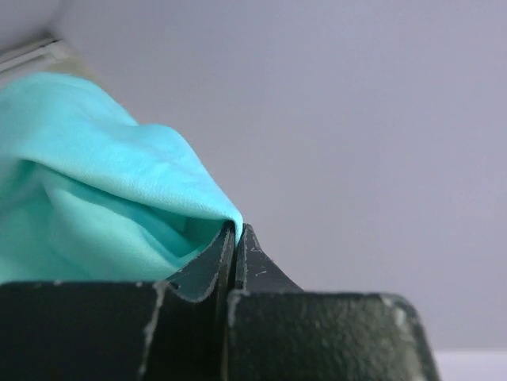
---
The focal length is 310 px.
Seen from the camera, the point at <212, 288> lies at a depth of 7.4 centimeters.
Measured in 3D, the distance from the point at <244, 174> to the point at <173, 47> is 27.5 centimeters.
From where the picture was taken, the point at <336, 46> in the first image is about 45.5 centimeters away.
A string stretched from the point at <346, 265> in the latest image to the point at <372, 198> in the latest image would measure 22.1 centimeters.
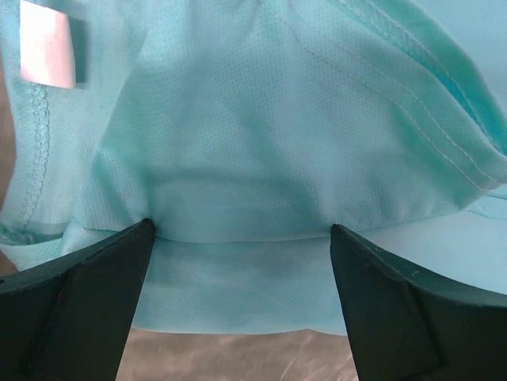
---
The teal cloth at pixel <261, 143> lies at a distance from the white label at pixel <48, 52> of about 8.7 centimeters.
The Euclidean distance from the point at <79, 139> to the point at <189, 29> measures 6.5 centimeters.
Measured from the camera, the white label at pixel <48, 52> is 11.3 centimeters away.
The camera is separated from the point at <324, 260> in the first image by 76.7 centimeters.
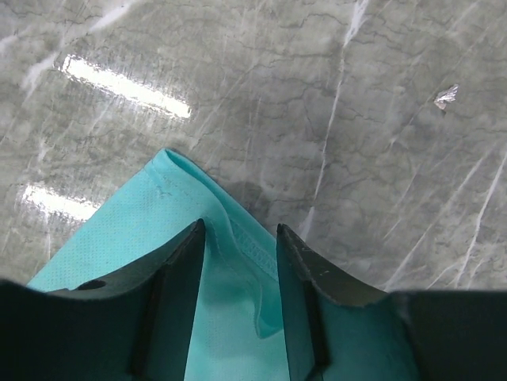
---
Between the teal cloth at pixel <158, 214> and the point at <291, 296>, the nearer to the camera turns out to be the point at <291, 296>.
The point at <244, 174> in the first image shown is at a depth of 66.0 centimeters.
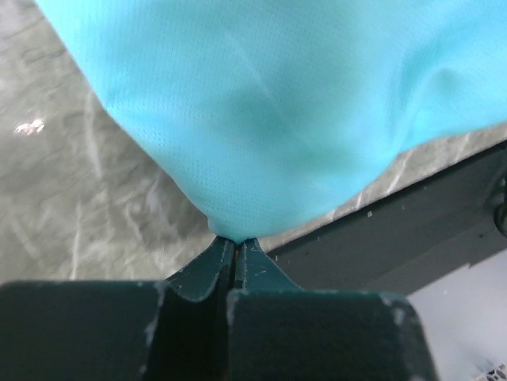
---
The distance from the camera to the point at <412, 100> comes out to 13.4 centimeters.
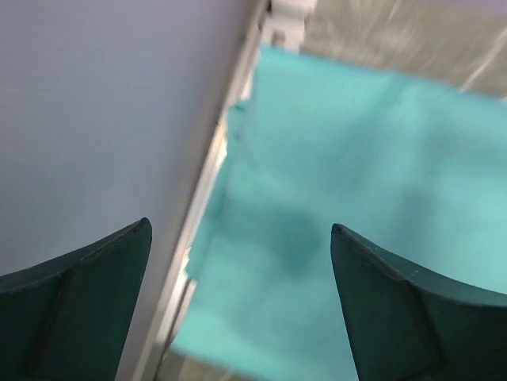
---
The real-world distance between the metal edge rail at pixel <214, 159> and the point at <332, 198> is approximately 9.8 centimeters.
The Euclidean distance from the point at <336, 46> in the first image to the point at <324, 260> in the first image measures 49.6 centimeters.
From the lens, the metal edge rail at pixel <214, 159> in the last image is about 24.8 centimeters away.
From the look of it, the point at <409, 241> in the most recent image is 19.9 centimeters from the camera.
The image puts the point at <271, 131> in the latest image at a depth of 20.4 centimeters.
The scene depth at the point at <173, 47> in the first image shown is 52.3 centimeters.
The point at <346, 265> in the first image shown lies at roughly 75.6 centimeters from the camera.
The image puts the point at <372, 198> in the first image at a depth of 60.8 centimeters.
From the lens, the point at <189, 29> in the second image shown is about 11.3 centimeters away.
